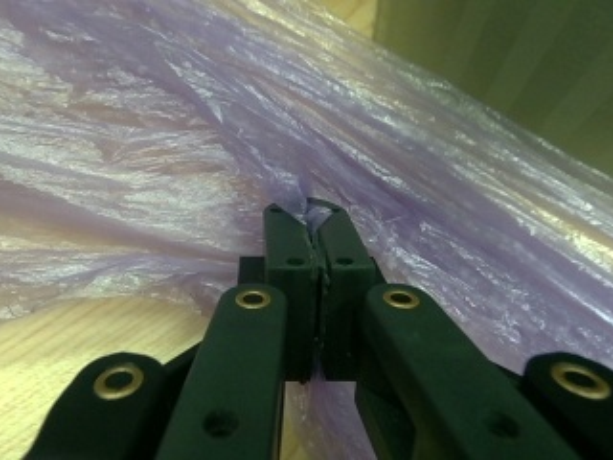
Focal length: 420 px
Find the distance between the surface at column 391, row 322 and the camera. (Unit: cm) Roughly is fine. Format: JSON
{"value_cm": 7}
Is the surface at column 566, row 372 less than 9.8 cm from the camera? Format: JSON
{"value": true}
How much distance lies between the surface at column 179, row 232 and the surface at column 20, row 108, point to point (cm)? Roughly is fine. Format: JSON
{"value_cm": 9}
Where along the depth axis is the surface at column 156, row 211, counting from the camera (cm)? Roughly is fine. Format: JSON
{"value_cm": 14}
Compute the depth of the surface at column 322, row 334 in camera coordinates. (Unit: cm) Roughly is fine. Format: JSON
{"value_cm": 9}
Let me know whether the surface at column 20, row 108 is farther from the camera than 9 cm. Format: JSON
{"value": true}
